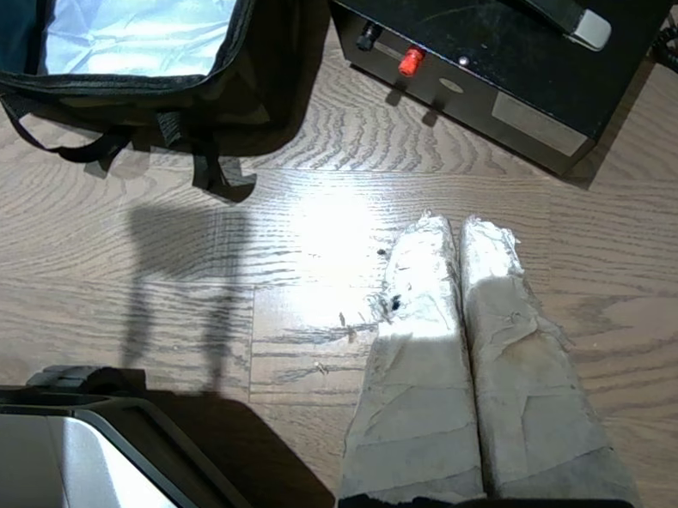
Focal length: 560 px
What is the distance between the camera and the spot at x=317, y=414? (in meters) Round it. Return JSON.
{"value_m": 0.62}
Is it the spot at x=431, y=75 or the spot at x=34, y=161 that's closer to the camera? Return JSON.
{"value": "spot at x=431, y=75"}
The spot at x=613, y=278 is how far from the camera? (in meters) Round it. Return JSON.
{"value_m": 0.59}
